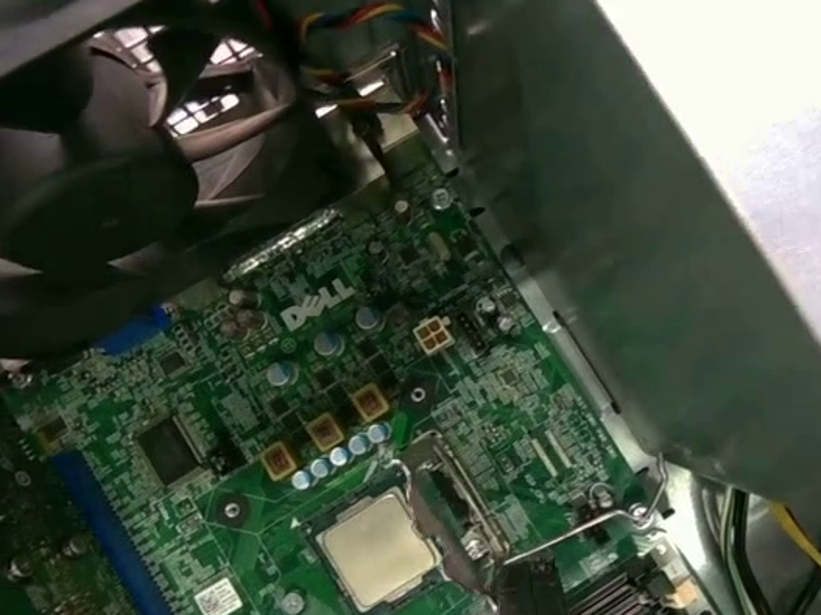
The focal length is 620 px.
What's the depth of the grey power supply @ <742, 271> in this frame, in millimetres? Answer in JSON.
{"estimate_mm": 88}

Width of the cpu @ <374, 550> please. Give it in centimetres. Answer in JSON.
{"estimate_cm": 3}

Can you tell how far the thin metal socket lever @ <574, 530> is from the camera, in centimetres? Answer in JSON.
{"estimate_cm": 21}

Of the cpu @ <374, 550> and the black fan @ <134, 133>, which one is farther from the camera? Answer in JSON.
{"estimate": "cpu"}

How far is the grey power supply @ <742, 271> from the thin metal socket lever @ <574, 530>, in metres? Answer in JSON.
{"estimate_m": 0.15}

